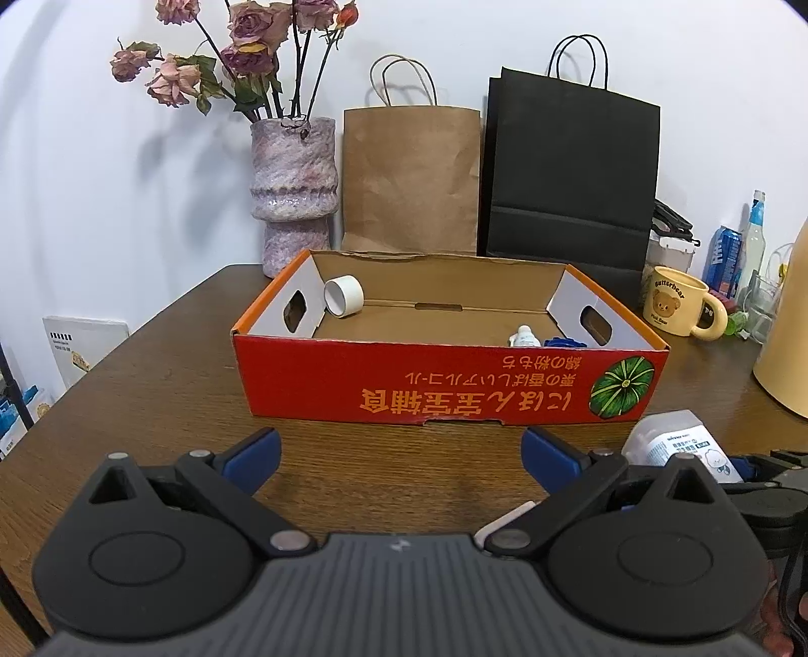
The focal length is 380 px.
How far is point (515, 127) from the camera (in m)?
0.428
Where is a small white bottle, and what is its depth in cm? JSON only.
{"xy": [657, 436], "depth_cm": 19.6}
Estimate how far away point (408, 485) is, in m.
0.221
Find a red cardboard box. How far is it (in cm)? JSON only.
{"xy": [422, 354], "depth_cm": 23.9}
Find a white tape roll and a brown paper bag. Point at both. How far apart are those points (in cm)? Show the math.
White tape roll: at (343, 293), depth ≈ 40.5 cm
Brown paper bag: at (410, 162), depth ≈ 50.2 cm
Offset in the image plane ≈ 21.6 cm
Depth offset = 50.2 − 40.5 = 9.7 cm
Total distance = √(offset in the image plane² + depth offset²) = √(21.6² + 9.7²) = 23.7 cm
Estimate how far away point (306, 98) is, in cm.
51.2
